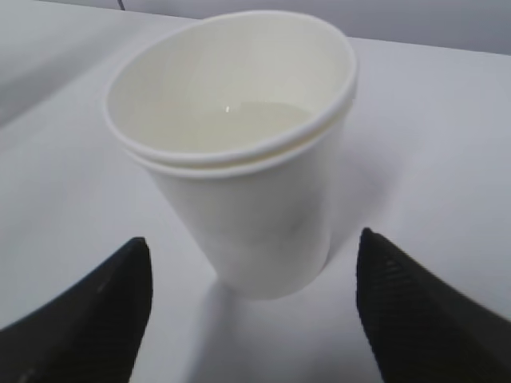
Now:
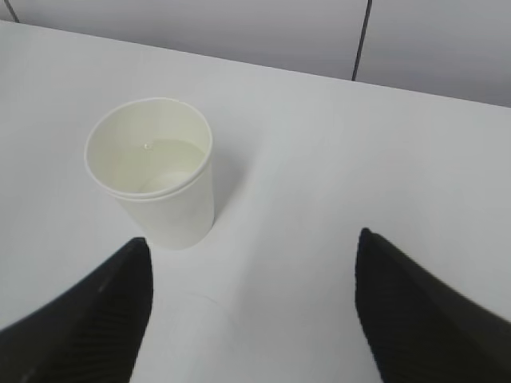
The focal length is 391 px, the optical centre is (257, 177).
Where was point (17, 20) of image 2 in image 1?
[123, 8]
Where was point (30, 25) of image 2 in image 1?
[136, 12]
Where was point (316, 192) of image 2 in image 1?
out of view
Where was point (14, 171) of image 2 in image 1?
[67, 155]
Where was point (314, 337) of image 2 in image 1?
out of view
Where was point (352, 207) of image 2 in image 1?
out of view
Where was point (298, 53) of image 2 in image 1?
[472, 32]
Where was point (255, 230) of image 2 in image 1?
hidden
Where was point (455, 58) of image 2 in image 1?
out of view
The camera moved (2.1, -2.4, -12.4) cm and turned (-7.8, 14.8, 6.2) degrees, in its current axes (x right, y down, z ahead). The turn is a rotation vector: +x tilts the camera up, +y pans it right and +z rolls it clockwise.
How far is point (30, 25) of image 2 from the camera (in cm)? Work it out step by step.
In image 1: (136, 12)
Lens distortion: small
Without the rotation = (136, 12) rotated by (7.8, -14.8, -6.2) degrees = (-28, -60)
Parallax in y = -60 − 25 = -85 px
Pixels from centre = -60 − 177 = -237 px
Depth = (focal length × move down − pixels from centre × move ahead) ÷ parallax = (391 × (-2.4) − (-237) × (-12.4)) ÷ (-85) = (-938.4 − 2938.8) ÷ (-85) = -3877.2 ÷ (-85) = 45.6 cm
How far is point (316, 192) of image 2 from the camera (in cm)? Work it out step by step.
In image 1: out of view, so can't triangulate
Depth ≈ 30.8 cm
